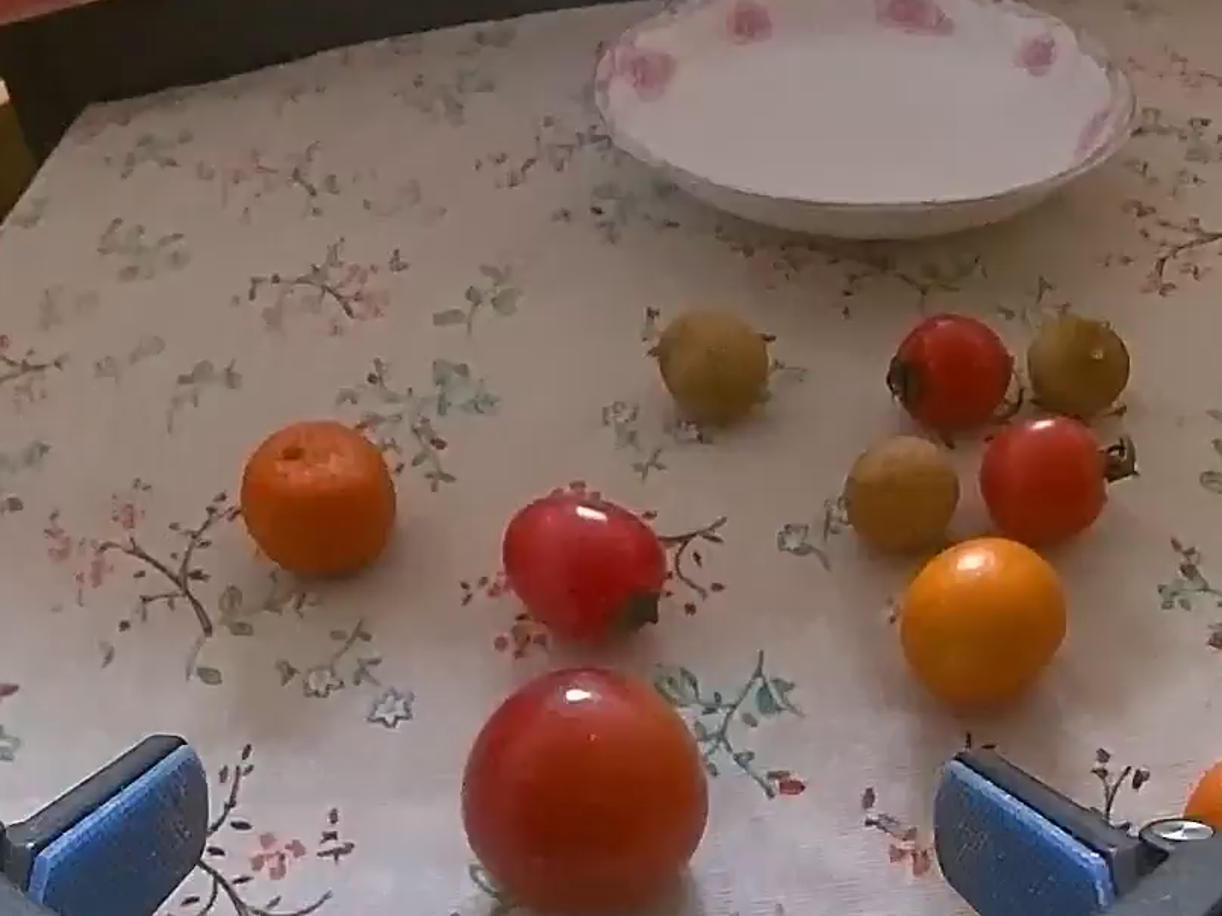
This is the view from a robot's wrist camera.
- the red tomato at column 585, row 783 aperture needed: 40 millimeters
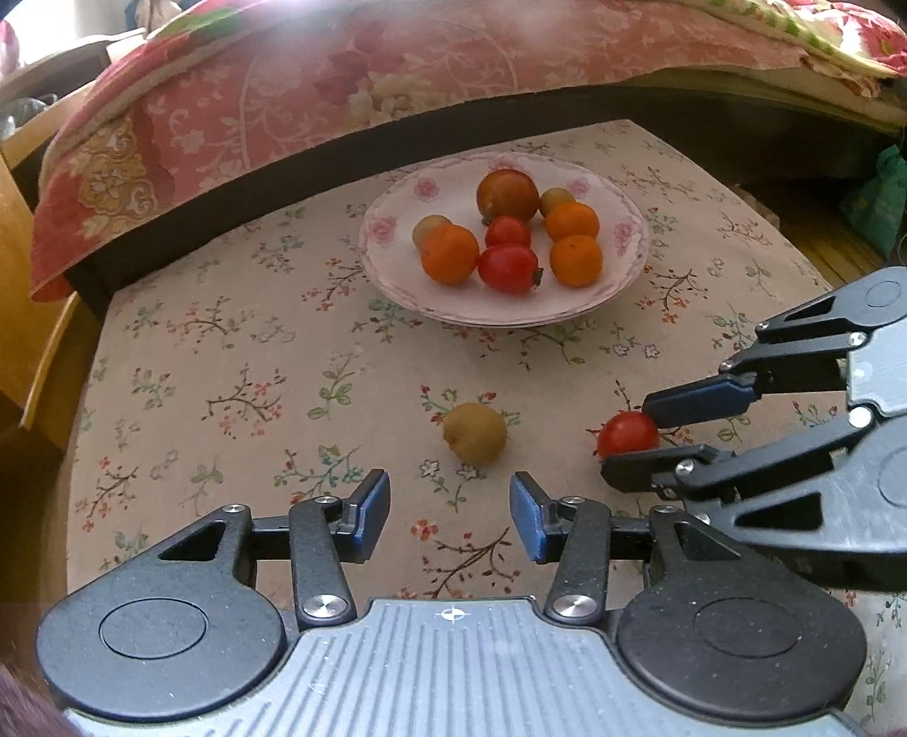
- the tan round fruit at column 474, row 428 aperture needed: 27 millimeters
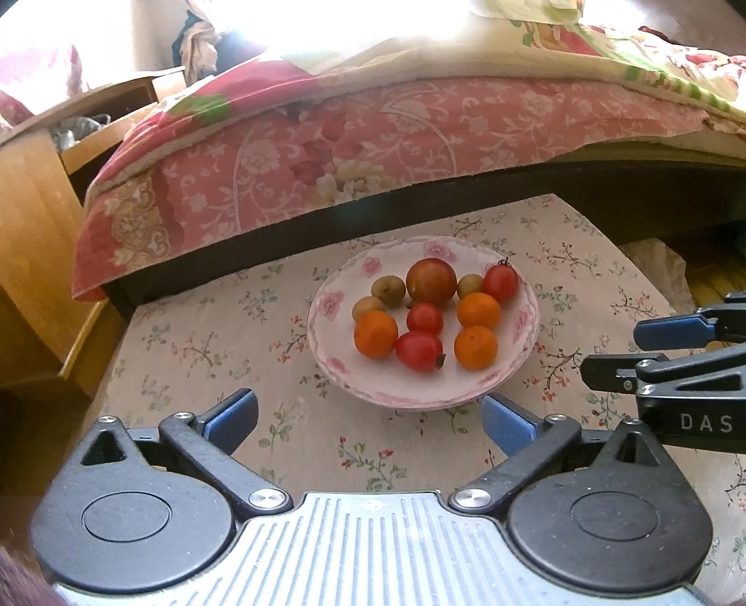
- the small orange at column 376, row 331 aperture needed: 33 millimeters
